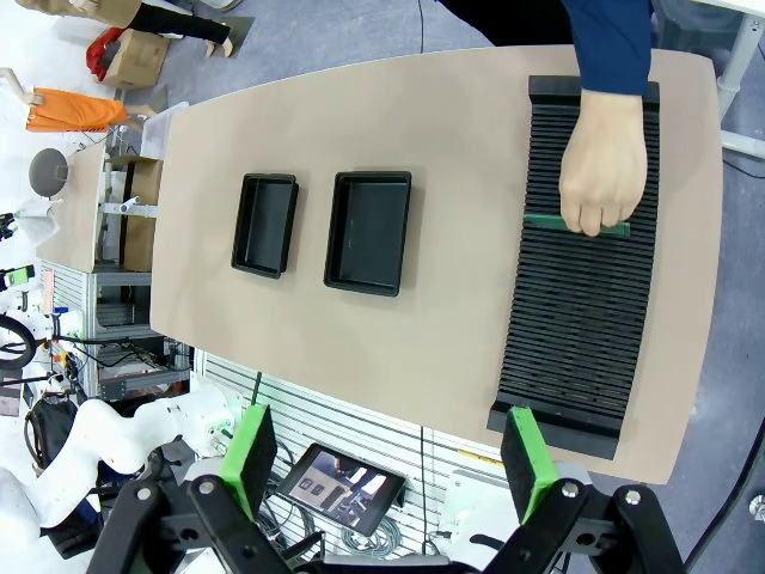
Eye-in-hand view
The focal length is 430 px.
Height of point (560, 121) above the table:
20 millimeters.
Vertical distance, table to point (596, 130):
167 millimeters.
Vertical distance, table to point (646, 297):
19 millimeters.
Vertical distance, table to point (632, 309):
21 millimeters.
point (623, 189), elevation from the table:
143 millimeters.
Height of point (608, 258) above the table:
20 millimeters.
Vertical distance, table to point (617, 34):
204 millimeters.
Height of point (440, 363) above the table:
0 millimeters.
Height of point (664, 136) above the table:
0 millimeters.
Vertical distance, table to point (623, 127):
166 millimeters.
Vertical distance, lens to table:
586 millimeters.
